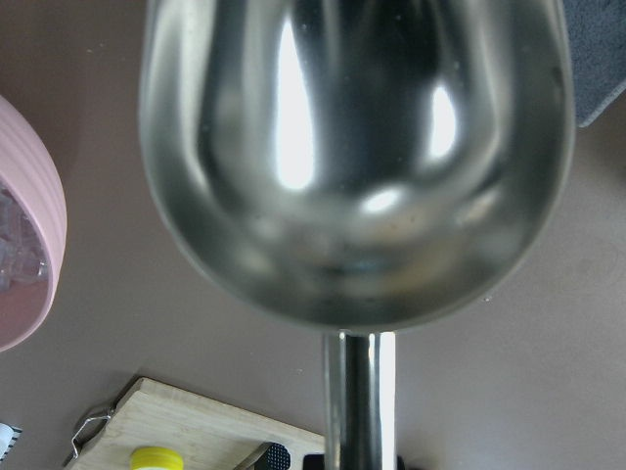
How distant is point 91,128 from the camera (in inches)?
11.45

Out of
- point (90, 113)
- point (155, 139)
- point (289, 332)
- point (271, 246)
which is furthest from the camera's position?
point (289, 332)

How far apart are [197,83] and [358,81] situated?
6.2cm

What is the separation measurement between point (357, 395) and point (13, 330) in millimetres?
268

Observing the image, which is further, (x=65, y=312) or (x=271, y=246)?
(x=65, y=312)

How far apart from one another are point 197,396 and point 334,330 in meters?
0.420

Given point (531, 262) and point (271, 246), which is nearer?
point (271, 246)

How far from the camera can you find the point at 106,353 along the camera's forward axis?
1.414ft

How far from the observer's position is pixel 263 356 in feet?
1.459

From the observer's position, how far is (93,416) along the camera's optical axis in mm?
484

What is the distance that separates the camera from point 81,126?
0.290m

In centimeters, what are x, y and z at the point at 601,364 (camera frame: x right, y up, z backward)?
(30.6, -14.0, -48.1)

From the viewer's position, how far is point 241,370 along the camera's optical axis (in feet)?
1.496

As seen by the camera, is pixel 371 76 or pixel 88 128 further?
pixel 88 128

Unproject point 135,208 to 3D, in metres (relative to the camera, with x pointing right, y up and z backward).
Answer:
(-0.131, 0.019, -0.330)

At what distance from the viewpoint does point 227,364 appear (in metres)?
0.449

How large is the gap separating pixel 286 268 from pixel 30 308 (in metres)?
0.236

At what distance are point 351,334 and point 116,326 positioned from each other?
0.364m

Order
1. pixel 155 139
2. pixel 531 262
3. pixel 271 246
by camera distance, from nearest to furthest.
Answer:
pixel 271 246 → pixel 155 139 → pixel 531 262

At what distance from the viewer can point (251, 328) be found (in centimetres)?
41.8

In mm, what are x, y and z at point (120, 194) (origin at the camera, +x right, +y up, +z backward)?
(-138, 28, -323)

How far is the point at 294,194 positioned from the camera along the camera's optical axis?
0.489 ft

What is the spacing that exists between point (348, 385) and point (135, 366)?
40.2 centimetres
